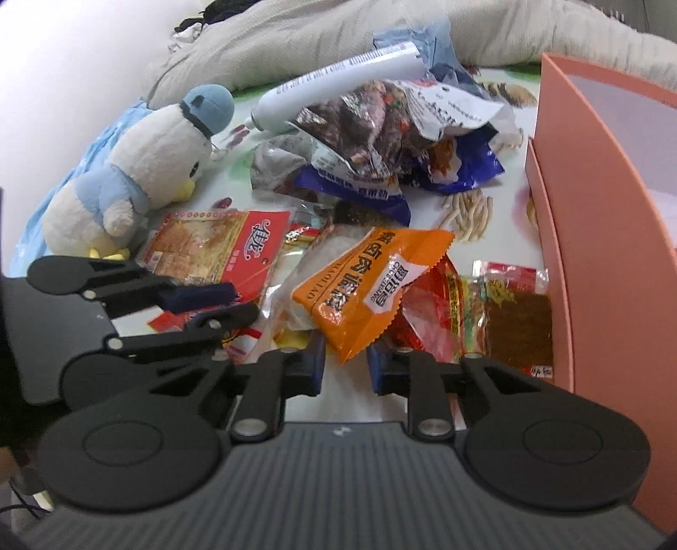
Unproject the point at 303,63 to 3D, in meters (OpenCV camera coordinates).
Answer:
(-0.068, -0.333, 0.449)

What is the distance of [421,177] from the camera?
0.253 m

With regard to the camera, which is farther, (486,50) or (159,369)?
(486,50)

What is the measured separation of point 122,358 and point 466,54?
56.8cm

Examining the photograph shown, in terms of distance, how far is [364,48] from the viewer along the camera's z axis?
40.9cm

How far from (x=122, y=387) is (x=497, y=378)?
13.8 centimetres

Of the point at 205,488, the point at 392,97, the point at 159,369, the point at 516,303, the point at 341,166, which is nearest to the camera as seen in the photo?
the point at 205,488

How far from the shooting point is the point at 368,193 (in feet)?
0.800

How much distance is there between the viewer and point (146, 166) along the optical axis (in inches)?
10.08

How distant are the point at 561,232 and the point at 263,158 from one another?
24.7cm

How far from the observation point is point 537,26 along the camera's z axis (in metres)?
0.330

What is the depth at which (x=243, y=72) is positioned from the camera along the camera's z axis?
47.0 centimetres

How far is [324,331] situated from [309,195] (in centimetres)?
16.1

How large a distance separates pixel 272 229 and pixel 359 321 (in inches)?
5.70

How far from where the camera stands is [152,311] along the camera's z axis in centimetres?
24.0

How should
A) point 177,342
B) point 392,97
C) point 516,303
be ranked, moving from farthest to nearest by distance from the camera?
point 392,97 > point 516,303 > point 177,342

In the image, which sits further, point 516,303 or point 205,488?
point 516,303

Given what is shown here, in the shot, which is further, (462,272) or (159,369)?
(462,272)

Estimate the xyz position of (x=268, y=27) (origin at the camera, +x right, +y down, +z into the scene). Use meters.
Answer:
(-0.138, -0.426, 0.442)

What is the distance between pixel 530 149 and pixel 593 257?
6.28 inches

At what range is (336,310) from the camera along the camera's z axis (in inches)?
6.00

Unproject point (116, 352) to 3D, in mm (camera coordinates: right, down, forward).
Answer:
(-105, 42, 112)

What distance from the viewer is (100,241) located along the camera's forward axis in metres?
0.237
